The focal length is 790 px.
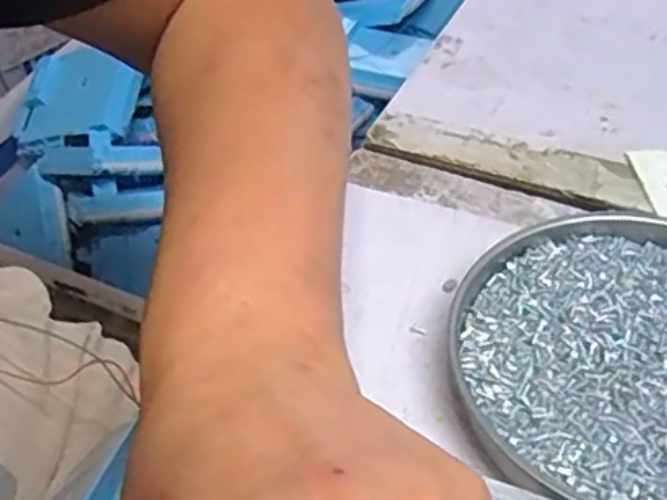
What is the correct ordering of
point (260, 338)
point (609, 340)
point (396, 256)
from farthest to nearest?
point (396, 256) → point (609, 340) → point (260, 338)

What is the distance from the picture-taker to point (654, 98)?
1.393 feet

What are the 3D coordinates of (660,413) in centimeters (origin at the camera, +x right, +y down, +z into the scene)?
(11.8, 5.9, 29.3)

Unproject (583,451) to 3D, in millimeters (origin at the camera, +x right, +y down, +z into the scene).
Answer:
(87, 70, 282)

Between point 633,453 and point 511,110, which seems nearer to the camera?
point 633,453

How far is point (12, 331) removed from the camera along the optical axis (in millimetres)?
398

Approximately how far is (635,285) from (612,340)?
0.095ft

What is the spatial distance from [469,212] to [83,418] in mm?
224

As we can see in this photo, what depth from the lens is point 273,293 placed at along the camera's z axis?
0.710 feet

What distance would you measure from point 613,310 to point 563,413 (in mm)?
52

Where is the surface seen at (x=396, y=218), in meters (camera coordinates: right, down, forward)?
(0.030, -0.015, 0.385)

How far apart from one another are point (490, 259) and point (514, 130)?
0.102 meters

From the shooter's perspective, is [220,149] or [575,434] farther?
[575,434]

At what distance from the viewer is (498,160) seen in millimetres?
397

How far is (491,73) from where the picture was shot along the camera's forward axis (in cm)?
45.3

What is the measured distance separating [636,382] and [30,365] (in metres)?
0.280

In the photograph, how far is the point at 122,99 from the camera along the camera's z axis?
875mm

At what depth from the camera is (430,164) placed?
1.318 feet

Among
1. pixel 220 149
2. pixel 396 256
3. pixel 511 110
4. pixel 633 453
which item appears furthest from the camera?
pixel 511 110

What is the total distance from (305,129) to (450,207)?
0.443 feet

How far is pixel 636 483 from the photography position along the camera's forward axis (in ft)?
0.896

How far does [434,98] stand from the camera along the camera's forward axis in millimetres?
435

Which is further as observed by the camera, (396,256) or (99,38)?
(396,256)
